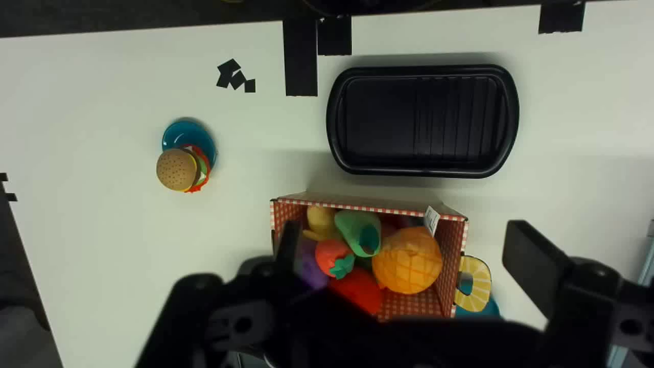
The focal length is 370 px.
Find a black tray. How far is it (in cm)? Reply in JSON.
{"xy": [423, 119], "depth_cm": 53.5}
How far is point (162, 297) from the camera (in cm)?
76.8
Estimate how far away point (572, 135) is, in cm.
51.4
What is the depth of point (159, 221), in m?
0.707
